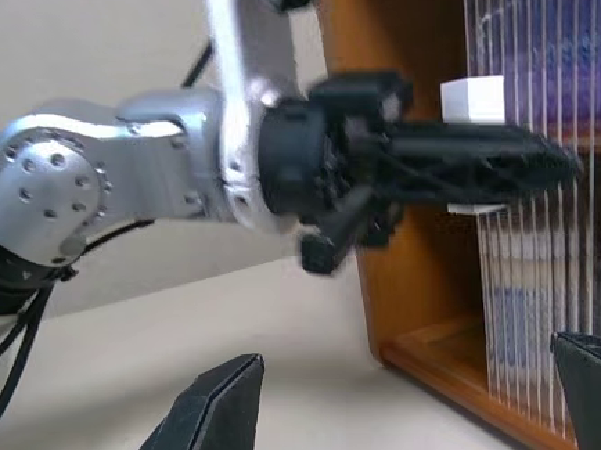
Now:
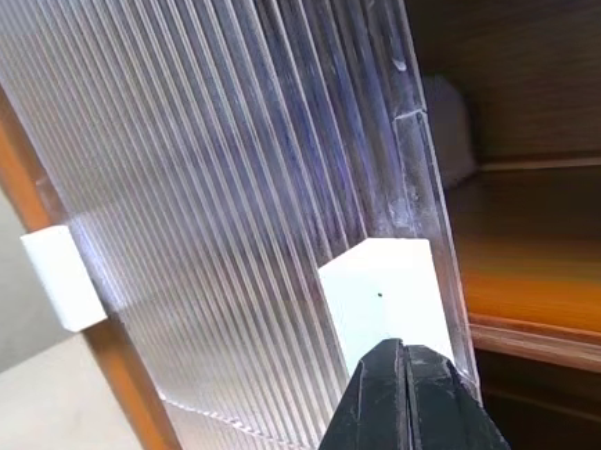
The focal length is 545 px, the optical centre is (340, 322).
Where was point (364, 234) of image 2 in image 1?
out of view
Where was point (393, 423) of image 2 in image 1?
on the gripper
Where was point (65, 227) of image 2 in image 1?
hidden
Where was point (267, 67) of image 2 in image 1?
out of view
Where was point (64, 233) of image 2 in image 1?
hidden
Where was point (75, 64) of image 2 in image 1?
out of view
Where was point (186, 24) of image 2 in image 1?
out of view
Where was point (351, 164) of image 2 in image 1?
out of view
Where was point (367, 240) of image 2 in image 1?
out of view
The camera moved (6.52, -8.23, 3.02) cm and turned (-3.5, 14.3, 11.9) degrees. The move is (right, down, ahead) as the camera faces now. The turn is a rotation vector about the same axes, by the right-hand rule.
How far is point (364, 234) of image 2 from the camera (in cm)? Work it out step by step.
Same point in image 1: out of view, so can't triangulate
Depth by eye ≈ 12.7 cm
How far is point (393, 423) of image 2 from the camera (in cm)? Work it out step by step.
Same point in image 1: it moves with the camera, so can't triangulate
Depth by eye ≈ 8.2 cm
